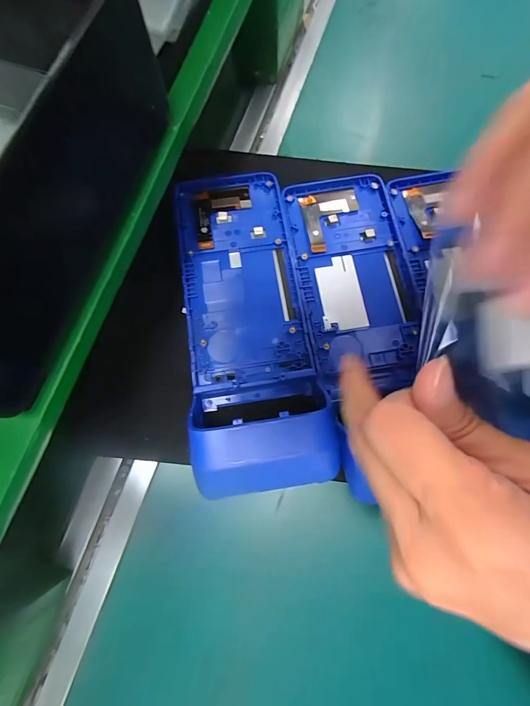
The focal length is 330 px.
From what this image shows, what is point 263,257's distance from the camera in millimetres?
244

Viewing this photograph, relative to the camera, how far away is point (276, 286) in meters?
0.239

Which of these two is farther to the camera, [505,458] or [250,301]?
[250,301]

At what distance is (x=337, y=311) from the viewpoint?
23.1 cm

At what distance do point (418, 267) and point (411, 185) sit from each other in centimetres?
7.3

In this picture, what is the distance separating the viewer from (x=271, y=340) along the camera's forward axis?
0.736ft

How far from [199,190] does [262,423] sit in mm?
192

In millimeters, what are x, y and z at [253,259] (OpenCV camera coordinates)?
(-9, -70, 243)

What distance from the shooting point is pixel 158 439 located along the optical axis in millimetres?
218

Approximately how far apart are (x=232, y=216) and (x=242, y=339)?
0.326 feet

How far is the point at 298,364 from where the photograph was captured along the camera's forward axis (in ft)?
0.715

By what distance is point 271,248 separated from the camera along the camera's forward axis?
244 millimetres

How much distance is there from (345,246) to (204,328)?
12.1 cm

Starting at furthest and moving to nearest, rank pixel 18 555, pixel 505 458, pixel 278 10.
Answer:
pixel 278 10
pixel 18 555
pixel 505 458

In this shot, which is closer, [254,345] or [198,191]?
[254,345]

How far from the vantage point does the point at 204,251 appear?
9.43 inches

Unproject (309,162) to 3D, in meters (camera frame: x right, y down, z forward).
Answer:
(0.037, -0.159, 0.272)

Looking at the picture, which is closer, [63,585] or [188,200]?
[63,585]

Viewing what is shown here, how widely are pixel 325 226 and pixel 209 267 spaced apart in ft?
0.308

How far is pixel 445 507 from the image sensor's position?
0.092 meters

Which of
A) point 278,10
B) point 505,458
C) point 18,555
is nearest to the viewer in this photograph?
point 505,458

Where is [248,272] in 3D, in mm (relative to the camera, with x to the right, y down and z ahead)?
(-12, -60, 241)

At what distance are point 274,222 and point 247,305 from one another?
70 millimetres
